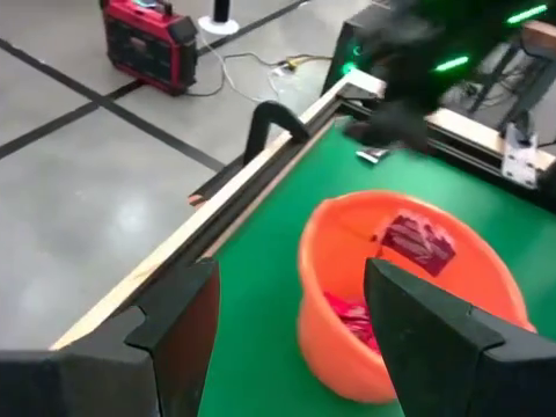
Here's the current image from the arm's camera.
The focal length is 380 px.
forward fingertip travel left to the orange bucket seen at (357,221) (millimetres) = 219
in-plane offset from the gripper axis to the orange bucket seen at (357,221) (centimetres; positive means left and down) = -7.4, 6.9
